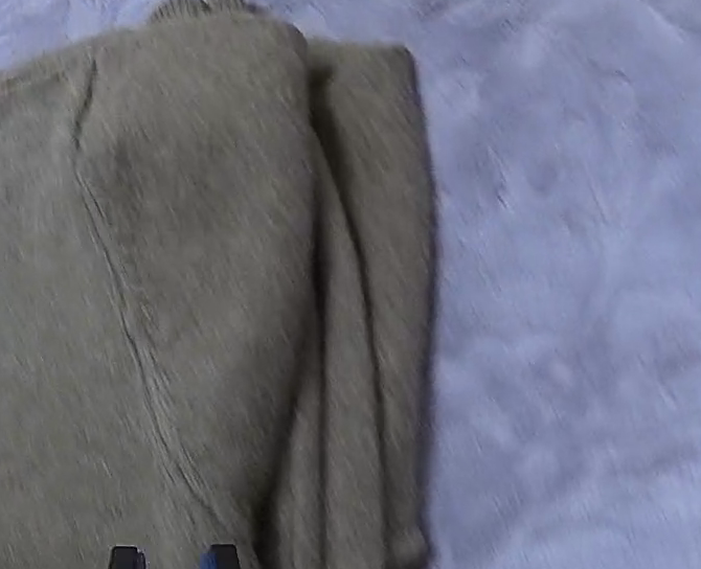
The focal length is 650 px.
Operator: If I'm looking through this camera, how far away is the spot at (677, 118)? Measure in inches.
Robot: 7.0 in
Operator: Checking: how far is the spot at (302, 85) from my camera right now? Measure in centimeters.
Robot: 19.8 cm
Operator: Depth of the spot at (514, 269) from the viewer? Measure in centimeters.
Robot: 18.2 cm
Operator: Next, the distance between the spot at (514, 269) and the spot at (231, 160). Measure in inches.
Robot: 3.5 in
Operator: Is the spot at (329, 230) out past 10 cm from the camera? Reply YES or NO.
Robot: YES
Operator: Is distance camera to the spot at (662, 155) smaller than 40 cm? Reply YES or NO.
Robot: YES
